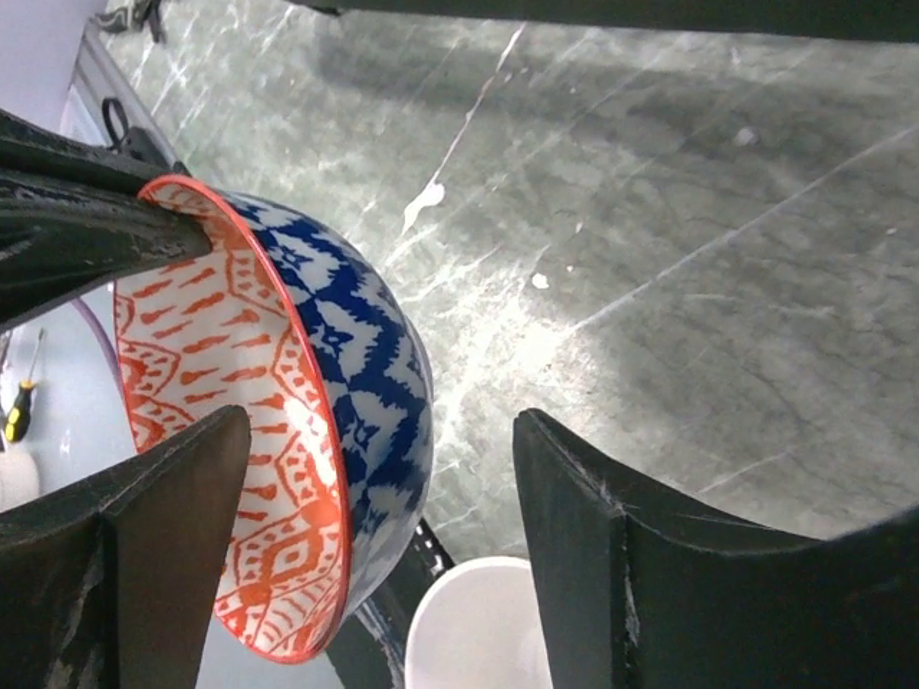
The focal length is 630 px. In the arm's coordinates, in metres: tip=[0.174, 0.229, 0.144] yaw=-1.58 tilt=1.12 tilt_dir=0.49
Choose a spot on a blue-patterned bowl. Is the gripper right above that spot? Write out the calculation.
Blue-patterned bowl: at (365, 340)
Going straight down, the gripper lands at: (634, 399)
Gap right in the picture ~ 0.022 m (measured parallel to the ground, though from here the point appears left of the landing spot)
Gap up in the picture ~ 0.017 m
Picture right, in the arm's axes = (cos(yaw), sin(yaw)) = (cos(-1.58), sin(-1.58)) = (-0.009, -1.000)
Picture up, in the arm's axes = (-sin(yaw), cos(yaw)) = (1.000, -0.009)
Move = gap right * picture right + gap up * picture up = 0.022 * (-0.009, -1.000) + 0.017 * (1.000, -0.009) = (0.017, -0.022) m
New position = tip + move = (0.174, 0.229) + (0.017, -0.022) = (0.191, 0.207) m
Distance to move = sqrt(0.017**2 + (-0.022)**2) = 0.028 m
Lined up (within 0.02 m)? 0.028 >= 0.02, so no
